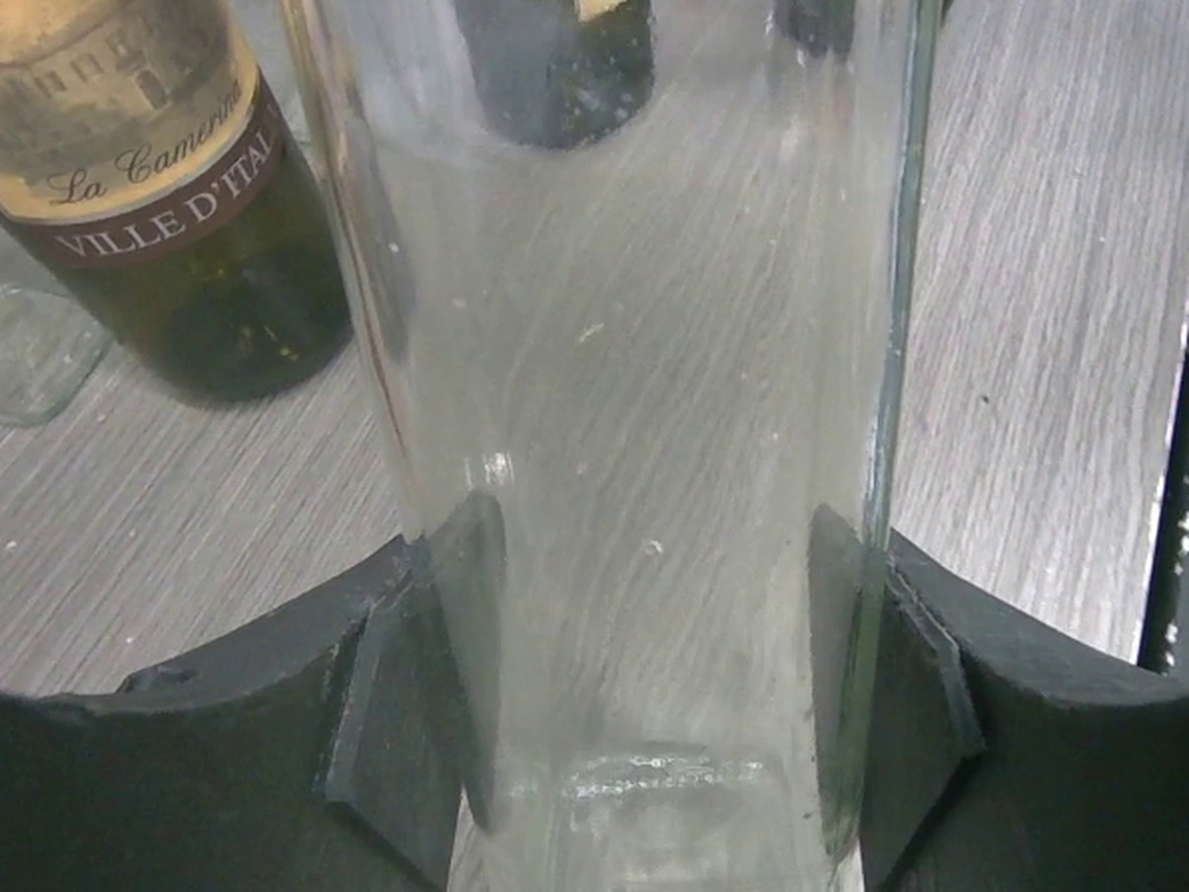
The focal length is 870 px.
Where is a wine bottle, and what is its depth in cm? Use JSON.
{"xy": [54, 52], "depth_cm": 16.6}
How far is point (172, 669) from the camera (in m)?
0.079
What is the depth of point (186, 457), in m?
0.264
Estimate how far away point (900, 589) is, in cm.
10.0
